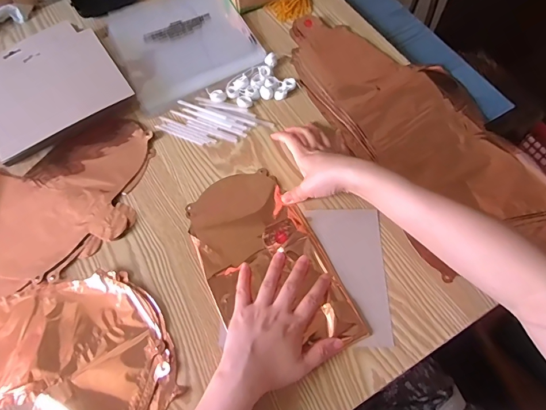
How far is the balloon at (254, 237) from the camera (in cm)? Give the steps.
Endpoints: (214, 183), (308, 345)
Real span ≈ 22.7 cm
Span in the image = √((308 − 214)² + (345 − 183)²) = 187 px
Focal length ≈ 370 px
Distance from the camera = focal length × real span / span in the image = 370 × 22.7 / 187 = 44.9 cm
